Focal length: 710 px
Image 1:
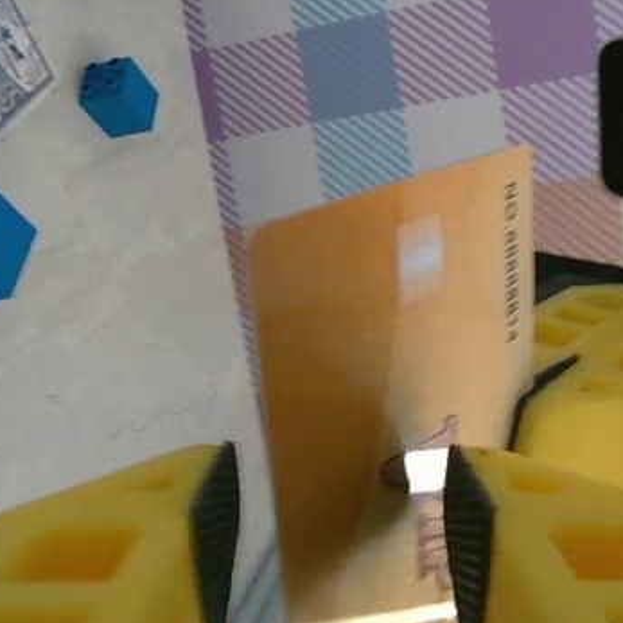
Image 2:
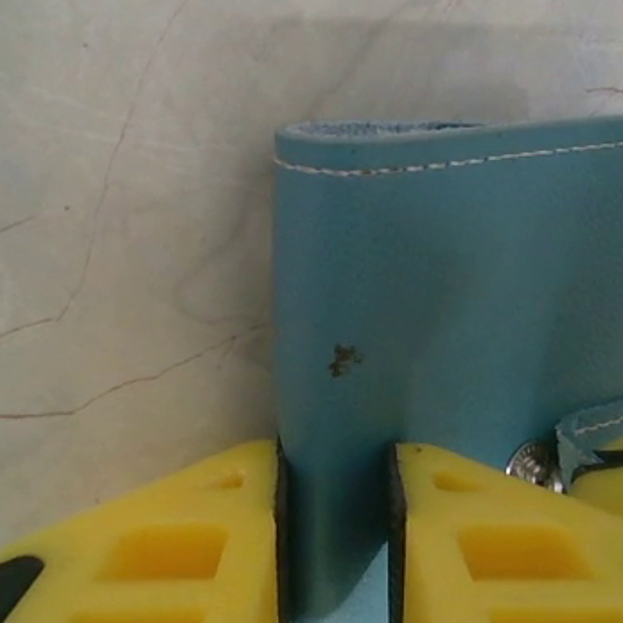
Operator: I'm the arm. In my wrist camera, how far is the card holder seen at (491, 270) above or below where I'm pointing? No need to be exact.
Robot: 1 in up
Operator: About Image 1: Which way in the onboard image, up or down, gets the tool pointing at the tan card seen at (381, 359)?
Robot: up
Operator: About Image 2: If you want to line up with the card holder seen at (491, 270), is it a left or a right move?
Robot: right
